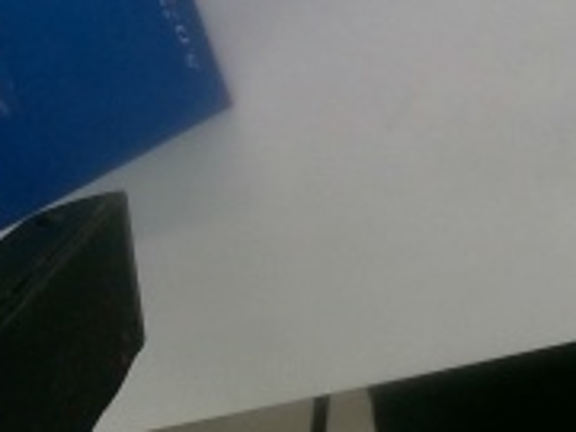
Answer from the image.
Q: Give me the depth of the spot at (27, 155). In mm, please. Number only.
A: 159
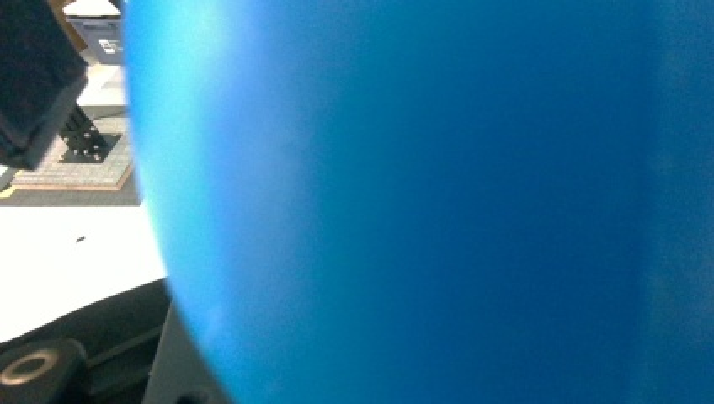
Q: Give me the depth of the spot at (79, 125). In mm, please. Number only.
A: 1445
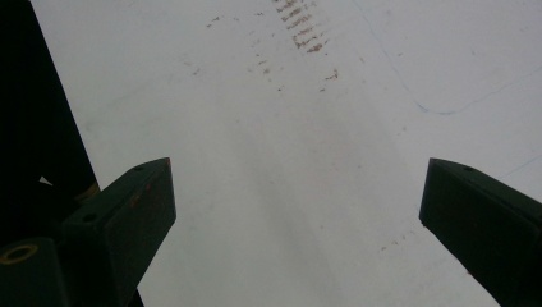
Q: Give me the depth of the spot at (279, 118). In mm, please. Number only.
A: 264
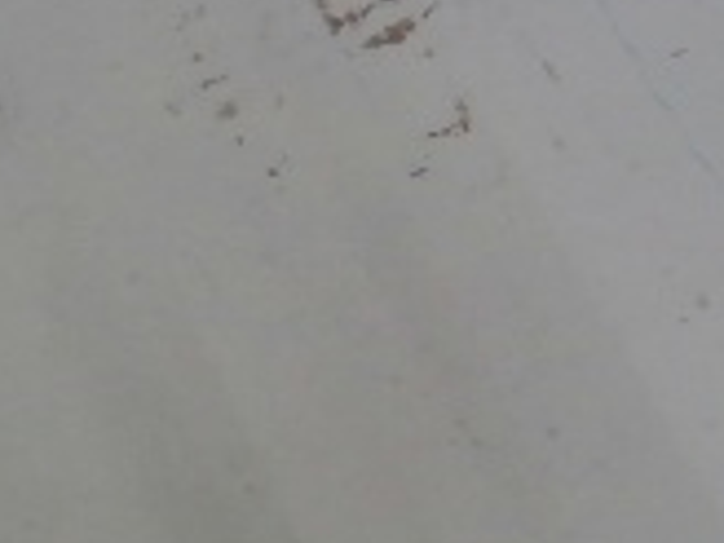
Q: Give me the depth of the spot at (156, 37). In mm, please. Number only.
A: 284
